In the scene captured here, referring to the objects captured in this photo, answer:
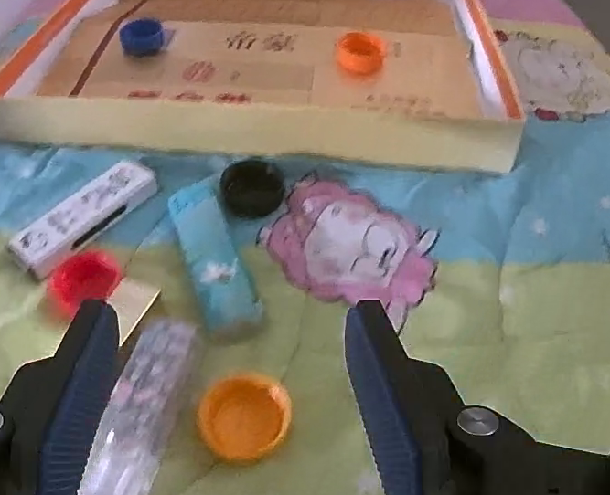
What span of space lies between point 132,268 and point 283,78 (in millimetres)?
160

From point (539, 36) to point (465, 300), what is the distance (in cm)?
27.2

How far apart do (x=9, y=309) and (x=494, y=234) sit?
0.720ft

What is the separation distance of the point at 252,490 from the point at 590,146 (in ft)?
0.85

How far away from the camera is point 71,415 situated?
0.09 metres

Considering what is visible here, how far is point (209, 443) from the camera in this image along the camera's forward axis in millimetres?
178

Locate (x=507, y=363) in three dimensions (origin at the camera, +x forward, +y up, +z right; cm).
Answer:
(20.8, -4.7, 7.9)

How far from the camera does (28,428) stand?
7.6 centimetres

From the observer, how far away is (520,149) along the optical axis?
0.29 meters

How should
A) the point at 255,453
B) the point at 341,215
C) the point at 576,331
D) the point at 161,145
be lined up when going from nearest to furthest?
the point at 255,453, the point at 576,331, the point at 341,215, the point at 161,145

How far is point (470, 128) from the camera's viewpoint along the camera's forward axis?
0.26 metres

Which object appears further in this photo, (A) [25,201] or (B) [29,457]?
(A) [25,201]

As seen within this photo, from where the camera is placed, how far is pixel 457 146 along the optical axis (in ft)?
0.89

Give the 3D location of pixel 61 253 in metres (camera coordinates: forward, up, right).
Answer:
(0.235, -0.005, -0.107)

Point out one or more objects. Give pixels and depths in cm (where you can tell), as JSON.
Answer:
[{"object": "orange-rimmed shallow box", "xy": [485, 53], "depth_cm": 33.0}, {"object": "clear tube", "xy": [146, 418]}, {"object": "white carton", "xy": [82, 219], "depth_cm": 24.3}, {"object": "orange cap", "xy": [361, 50], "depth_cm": 34.7}, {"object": "patterned cloth", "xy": [567, 290], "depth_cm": 23.1}, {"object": "blue cap", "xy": [144, 36], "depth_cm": 35.3}]

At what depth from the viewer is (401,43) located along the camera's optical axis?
360mm

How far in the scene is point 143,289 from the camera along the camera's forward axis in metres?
0.21

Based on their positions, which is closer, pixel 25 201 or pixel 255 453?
pixel 255 453
